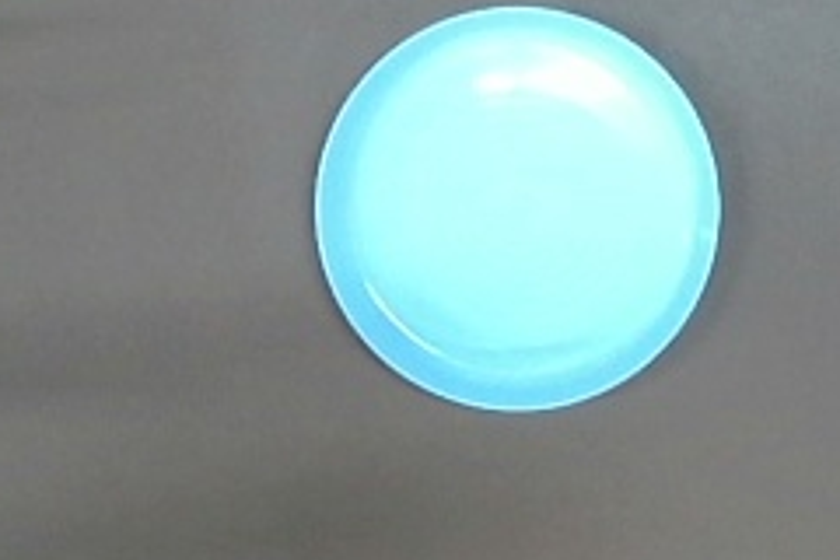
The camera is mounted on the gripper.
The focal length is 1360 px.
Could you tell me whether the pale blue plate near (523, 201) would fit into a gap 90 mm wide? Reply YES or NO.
NO
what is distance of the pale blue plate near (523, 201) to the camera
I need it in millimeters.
~630 mm
